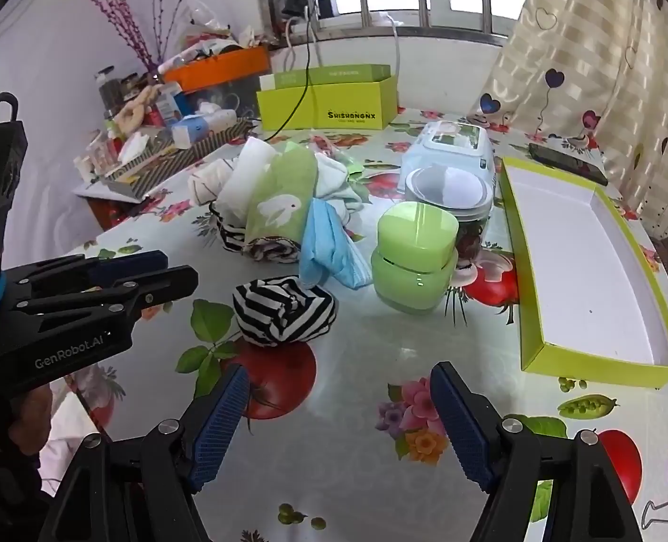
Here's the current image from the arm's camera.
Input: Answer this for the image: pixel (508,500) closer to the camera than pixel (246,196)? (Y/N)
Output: Y
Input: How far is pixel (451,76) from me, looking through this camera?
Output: 20.0 inches
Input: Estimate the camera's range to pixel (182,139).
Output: 22.1 inches
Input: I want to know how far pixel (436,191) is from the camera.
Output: 8.0 inches
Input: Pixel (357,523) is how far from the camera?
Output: 4.1 inches
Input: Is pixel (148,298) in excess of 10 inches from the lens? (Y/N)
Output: N
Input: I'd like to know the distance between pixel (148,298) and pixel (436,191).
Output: 8.0 inches
